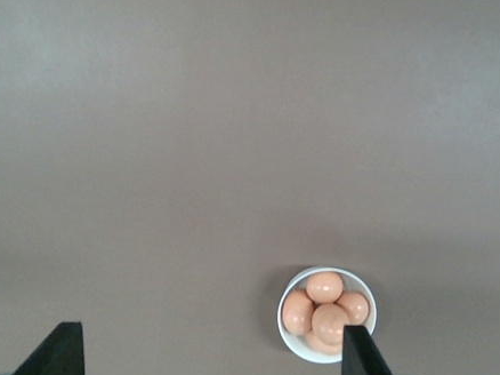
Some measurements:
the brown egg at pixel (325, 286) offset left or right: right 0.108 m
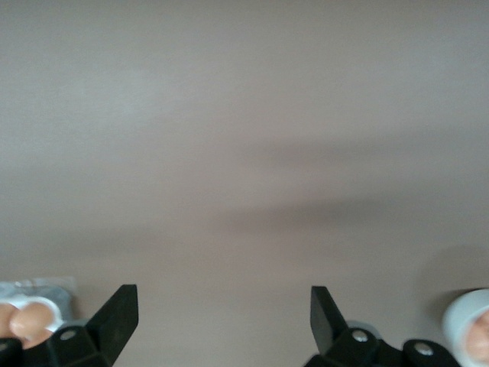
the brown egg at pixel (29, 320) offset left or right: left 0.259 m
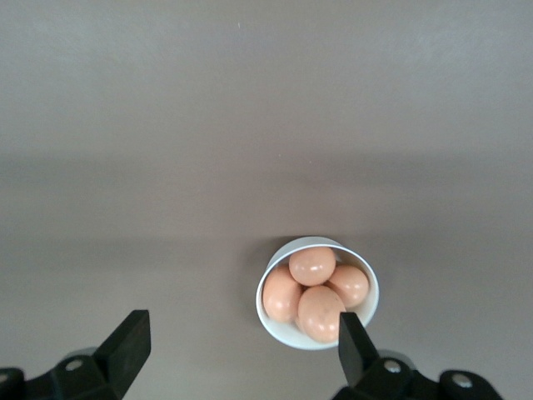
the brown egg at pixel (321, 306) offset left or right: right 0.057 m
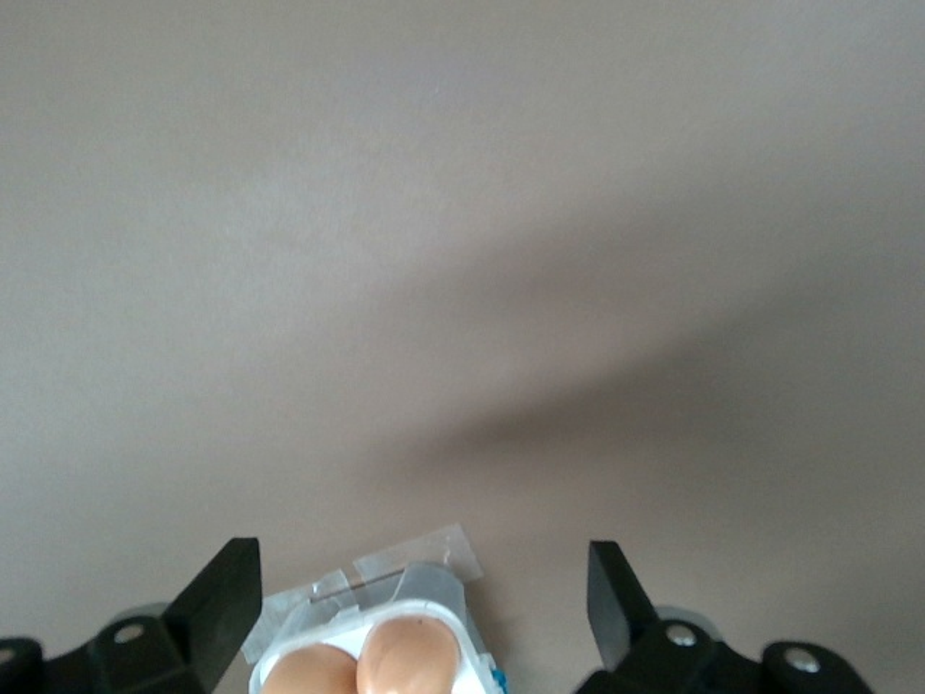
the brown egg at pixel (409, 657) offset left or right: left 0.011 m
